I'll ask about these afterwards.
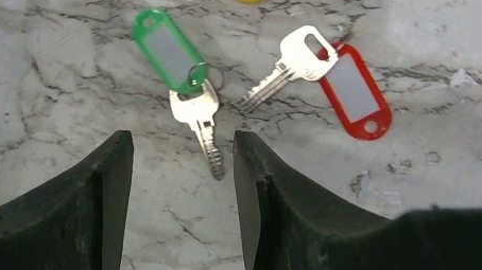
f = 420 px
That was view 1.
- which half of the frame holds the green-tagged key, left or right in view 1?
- Left.
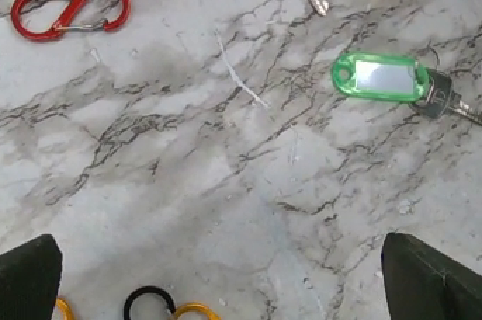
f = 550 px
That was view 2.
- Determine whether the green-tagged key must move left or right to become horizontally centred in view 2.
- Left.
